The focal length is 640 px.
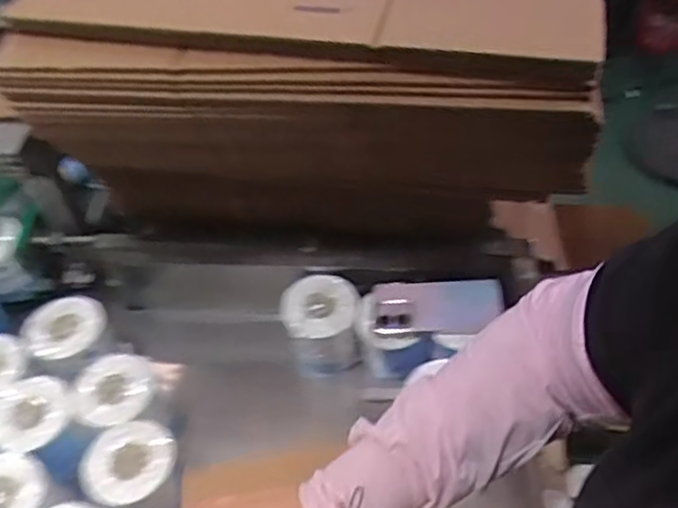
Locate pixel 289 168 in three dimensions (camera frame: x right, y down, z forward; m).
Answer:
(-0.062, -0.107, 0.808)

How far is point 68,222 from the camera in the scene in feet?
3.297

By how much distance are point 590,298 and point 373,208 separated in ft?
1.601

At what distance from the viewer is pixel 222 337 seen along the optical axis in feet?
3.586

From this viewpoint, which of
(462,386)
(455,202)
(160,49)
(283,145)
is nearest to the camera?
(462,386)

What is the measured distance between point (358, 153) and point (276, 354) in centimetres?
52.2

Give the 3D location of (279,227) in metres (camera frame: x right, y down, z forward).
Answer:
(-0.093, -0.042, 1.006)

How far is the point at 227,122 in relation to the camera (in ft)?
2.263

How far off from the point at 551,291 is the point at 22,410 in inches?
25.88

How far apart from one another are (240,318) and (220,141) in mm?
388

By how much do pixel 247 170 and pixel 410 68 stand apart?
0.276 metres

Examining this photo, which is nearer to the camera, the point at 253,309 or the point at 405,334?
the point at 405,334

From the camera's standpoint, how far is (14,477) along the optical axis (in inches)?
29.60

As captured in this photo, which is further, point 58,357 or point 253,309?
point 253,309

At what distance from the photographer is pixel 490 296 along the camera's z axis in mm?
874

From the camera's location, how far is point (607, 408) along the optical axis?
0.411 meters

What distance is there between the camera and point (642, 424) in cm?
29.8

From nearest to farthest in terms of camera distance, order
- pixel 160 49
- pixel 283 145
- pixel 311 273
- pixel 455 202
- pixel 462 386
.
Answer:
pixel 462 386 < pixel 160 49 < pixel 283 145 < pixel 455 202 < pixel 311 273

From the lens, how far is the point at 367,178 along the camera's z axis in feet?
2.592

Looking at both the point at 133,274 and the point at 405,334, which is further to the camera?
the point at 133,274

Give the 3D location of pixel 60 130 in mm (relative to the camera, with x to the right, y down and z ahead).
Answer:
(-313, -139, 725)

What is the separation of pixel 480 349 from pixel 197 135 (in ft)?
1.370

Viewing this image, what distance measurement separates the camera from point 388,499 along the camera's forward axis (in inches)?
16.82
